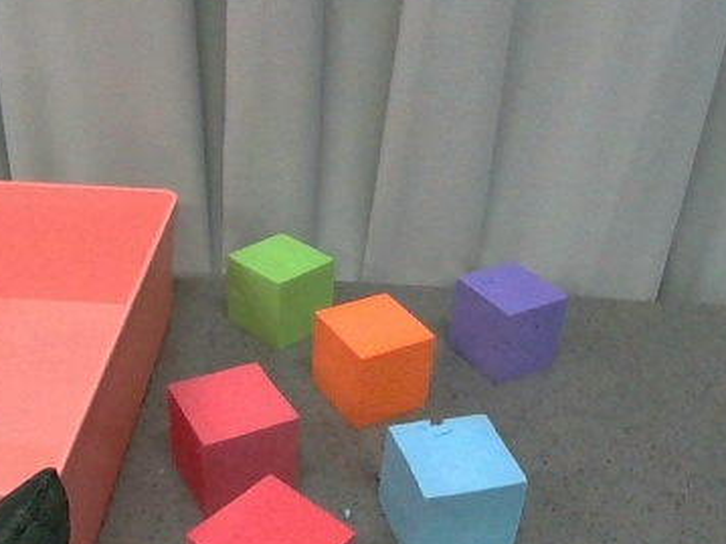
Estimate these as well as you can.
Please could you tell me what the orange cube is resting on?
The orange cube is on the grey surface.
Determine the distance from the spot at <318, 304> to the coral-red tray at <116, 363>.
21.7 cm.
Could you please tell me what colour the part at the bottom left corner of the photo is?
Black or very dark
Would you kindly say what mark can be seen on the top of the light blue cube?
A small nick or tear
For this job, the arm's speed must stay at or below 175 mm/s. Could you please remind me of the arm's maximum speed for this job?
The arm's maximum speed is 175 mm/s.
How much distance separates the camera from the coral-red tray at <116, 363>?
44.4 cm.
